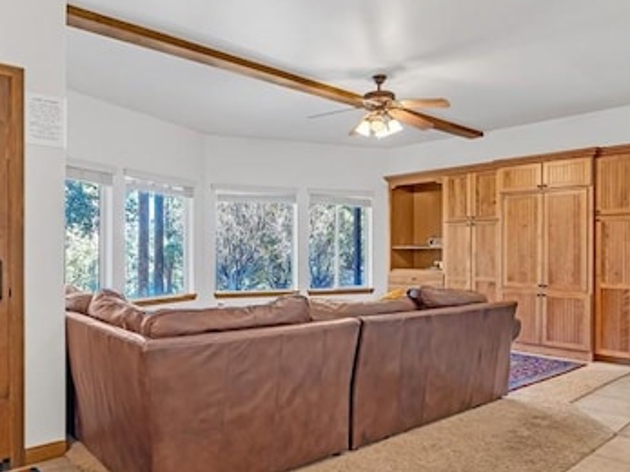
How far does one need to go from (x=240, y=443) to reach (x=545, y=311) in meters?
4.35

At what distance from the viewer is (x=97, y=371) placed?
252cm

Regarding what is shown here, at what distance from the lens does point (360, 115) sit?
6011 mm

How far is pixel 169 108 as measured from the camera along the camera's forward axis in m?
5.47

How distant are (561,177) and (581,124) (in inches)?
35.6

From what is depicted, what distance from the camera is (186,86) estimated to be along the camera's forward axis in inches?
189

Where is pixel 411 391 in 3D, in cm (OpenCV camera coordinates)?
(57, 94, 322)

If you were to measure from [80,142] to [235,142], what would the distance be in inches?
87.9

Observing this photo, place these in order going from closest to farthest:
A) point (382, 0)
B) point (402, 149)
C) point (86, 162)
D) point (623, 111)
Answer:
point (382, 0) → point (86, 162) → point (623, 111) → point (402, 149)

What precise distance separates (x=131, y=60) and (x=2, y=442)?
114 inches

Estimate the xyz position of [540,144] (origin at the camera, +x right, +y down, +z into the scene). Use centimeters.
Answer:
(263, -107, 645)

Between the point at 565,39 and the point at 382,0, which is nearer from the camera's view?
the point at 382,0

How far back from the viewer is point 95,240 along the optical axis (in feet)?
17.2

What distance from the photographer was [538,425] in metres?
3.37

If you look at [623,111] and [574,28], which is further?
[623,111]

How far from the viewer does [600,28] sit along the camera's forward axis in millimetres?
3774

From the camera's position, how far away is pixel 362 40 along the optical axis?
389 cm

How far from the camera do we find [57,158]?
9.15 ft

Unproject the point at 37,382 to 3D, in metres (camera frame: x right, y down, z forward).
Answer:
(-1.45, 0.76, 2.69)

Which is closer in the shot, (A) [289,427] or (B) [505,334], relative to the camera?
(A) [289,427]

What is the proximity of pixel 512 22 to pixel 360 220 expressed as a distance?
4.44 metres

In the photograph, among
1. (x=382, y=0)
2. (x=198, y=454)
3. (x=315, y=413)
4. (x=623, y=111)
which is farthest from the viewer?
(x=623, y=111)

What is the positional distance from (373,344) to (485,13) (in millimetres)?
2224
